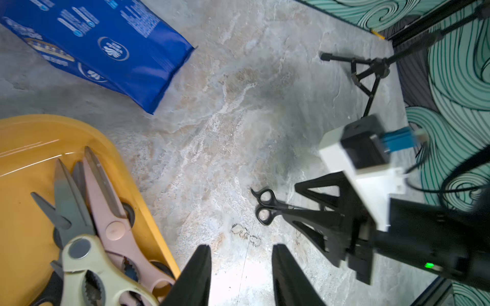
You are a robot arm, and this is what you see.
[request] From the wrist cam's point of view, where is the cream shears seen at column 87, row 254 relative to the gripper's aim, horizontally and vertically?
[reply] left by 138 millimetres / down by 55 millimetres
[request] how far in front of the tool tip is the cream shears seen at column 87, row 254, along the approach
[reply] around 38 millimetres
